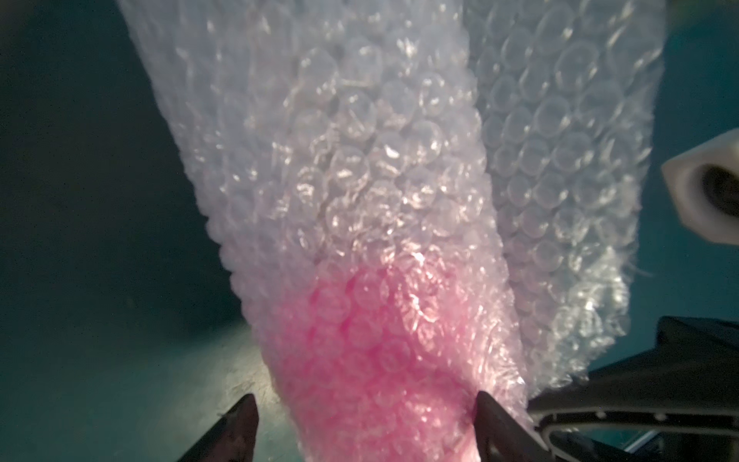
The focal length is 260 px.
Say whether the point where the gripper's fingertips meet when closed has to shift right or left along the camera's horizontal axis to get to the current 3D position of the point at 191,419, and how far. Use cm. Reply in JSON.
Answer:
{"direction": "left", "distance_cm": 8.8}

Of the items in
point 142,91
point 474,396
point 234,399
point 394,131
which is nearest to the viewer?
point 394,131

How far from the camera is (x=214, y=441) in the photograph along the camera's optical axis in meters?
0.068

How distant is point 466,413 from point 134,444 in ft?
0.496

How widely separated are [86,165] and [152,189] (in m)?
0.023

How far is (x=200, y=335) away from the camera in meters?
0.127

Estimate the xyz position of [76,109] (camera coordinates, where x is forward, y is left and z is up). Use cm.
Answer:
(10.4, 11.7, 4.9)

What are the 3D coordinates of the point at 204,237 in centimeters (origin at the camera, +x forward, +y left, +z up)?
(12.3, 7.7, 0.0)

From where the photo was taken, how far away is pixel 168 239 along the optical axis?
11.9 centimetres

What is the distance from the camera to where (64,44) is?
10.1 cm

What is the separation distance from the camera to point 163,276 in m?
0.119

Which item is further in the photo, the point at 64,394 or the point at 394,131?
the point at 64,394

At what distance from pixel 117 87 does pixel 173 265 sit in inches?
2.89

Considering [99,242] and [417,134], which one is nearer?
[417,134]

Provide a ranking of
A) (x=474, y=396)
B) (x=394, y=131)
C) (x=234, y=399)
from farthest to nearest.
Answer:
(x=234, y=399), (x=474, y=396), (x=394, y=131)

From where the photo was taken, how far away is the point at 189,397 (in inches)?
5.01

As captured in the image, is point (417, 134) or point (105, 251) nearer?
point (417, 134)

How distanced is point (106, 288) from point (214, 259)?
0.043m

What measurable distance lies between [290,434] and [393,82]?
0.171 meters

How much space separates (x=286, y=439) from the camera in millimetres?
147

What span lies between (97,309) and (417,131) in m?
0.148

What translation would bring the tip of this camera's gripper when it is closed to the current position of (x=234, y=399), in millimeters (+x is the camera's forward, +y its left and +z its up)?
(40, 69, -29)

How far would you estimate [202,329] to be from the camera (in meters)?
0.127

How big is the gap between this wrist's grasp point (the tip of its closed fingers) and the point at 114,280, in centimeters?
11.7

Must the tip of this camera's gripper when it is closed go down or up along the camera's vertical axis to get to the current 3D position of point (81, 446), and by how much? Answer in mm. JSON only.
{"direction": "down", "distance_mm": 36}

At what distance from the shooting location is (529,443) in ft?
0.218

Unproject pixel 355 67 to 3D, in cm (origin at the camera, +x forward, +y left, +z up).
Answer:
(5.7, 0.2, 3.5)
